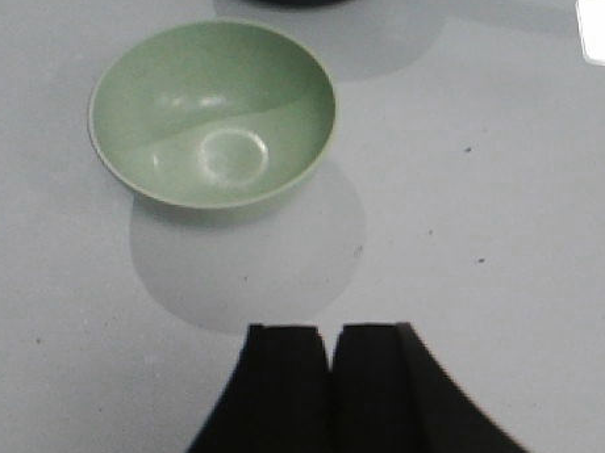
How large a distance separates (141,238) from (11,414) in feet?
0.360

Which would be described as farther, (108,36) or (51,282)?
(108,36)

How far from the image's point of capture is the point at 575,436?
0.327m

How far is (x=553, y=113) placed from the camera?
432 millimetres

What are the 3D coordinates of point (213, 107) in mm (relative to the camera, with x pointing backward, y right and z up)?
(-428, -59, 79)

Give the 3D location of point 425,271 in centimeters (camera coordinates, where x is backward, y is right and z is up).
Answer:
(-37.0, 7.0, -2.5)

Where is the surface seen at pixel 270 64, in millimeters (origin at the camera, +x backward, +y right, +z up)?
(-402, -20, 101)

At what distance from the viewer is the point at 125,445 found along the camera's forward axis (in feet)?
1.049

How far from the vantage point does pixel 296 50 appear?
0.385 metres

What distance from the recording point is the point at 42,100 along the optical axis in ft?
1.386

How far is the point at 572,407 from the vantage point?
33.4 centimetres

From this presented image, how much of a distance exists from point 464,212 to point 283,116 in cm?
13.0

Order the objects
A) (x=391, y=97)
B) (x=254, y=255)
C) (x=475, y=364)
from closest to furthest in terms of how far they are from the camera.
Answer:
(x=475, y=364), (x=254, y=255), (x=391, y=97)

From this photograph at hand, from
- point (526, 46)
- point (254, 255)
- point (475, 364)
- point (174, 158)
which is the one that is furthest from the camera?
point (526, 46)

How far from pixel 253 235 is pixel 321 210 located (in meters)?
0.044

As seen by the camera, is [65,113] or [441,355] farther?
[65,113]

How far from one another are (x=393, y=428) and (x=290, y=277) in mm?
279

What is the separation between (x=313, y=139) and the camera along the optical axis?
0.382 meters

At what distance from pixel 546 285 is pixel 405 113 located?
14.3cm

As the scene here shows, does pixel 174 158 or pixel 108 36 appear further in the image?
pixel 108 36

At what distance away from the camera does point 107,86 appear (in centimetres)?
37.1

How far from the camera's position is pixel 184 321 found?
0.351 meters

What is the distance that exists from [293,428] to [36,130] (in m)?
0.376
